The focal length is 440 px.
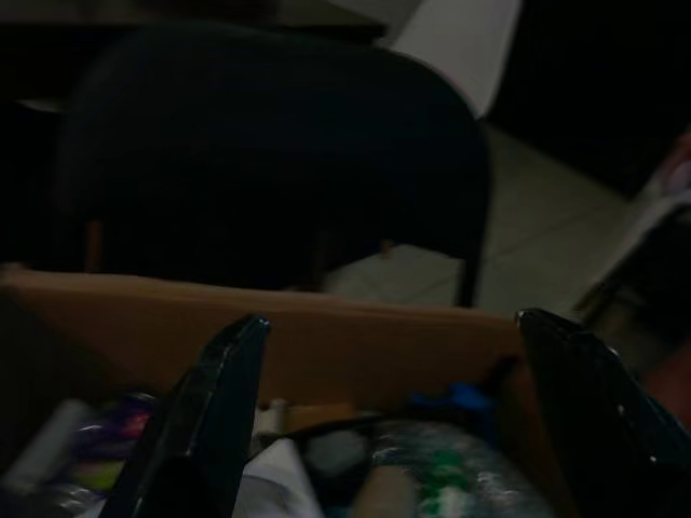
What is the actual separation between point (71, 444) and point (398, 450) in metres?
0.225

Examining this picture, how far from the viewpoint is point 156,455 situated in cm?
6.5

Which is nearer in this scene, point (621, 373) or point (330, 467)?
point (621, 373)

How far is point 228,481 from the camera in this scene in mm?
80

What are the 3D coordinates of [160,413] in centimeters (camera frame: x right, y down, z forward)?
(-3.2, 2.7, 7.5)

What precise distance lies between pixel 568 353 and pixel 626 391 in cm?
1.5

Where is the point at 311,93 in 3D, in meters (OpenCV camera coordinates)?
(-0.035, -0.154, 0.410)

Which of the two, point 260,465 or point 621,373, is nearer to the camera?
point 621,373

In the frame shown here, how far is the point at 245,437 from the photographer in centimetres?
9.1

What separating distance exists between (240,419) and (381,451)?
0.261 metres

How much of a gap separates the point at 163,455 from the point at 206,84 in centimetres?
38.5

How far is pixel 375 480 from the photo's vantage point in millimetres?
292

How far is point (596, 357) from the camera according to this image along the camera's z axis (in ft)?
0.267

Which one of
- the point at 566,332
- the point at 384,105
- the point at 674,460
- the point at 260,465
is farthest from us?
the point at 384,105

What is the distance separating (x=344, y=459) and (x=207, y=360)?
268mm

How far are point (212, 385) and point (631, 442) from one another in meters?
0.067

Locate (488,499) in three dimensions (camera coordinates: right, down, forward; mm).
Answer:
(93, 160, 291)

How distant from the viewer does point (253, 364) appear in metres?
0.099

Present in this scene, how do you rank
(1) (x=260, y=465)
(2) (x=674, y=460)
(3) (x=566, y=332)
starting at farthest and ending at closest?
(1) (x=260, y=465), (3) (x=566, y=332), (2) (x=674, y=460)

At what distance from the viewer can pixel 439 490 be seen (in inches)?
11.47

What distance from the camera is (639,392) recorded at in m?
0.073

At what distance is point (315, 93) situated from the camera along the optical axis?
1.349 feet
